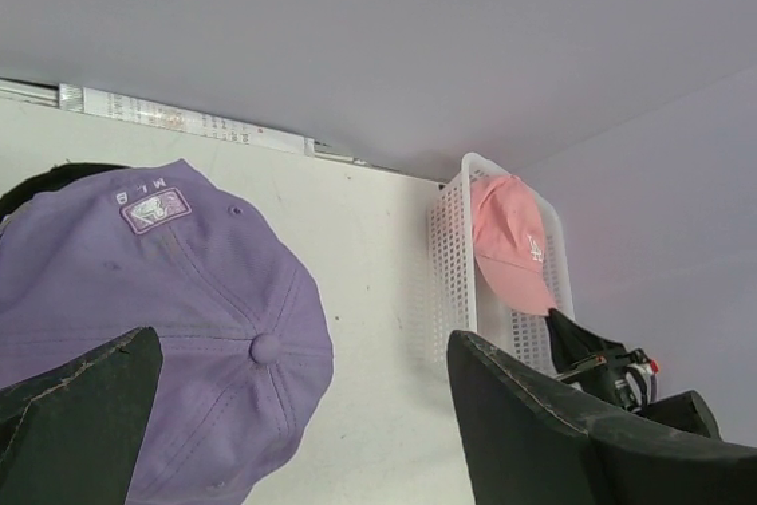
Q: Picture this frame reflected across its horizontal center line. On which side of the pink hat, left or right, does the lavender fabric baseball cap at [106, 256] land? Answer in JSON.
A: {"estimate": "left"}
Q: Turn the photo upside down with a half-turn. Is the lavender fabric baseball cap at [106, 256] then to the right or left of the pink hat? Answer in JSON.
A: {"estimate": "right"}
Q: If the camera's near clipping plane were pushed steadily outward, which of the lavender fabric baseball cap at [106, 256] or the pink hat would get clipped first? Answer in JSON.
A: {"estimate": "the lavender fabric baseball cap"}
